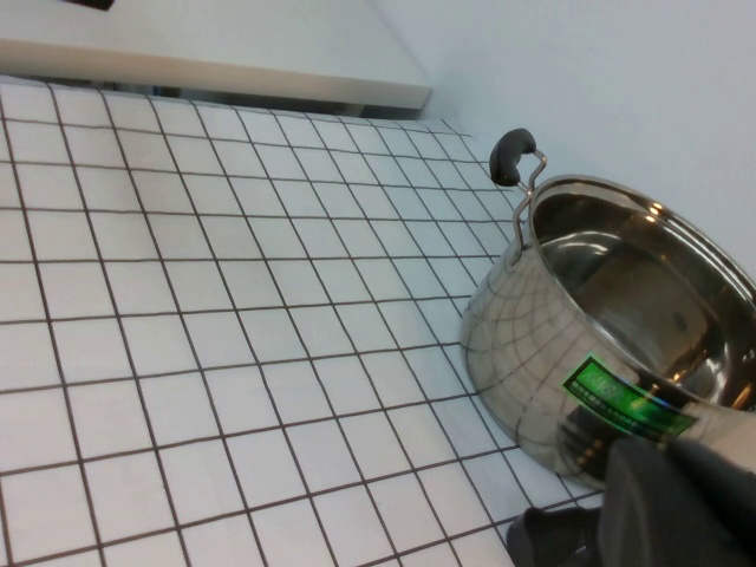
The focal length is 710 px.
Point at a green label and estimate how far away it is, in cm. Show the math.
Position in the image: (626, 406)
Endpoints: (573, 374), (677, 435)
Span in the image = sqrt((677 - 573)^2 + (435 - 374)^2) = 121 px
True span ≈ 7.9 cm
Distance = focal length * true span / span in the image = 710 * 7.9 / 121 = 46.4 cm
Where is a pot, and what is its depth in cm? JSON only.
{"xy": [646, 310], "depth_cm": 64.5}
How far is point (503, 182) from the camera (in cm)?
49.2
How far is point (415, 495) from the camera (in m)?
0.466
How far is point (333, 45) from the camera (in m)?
0.887
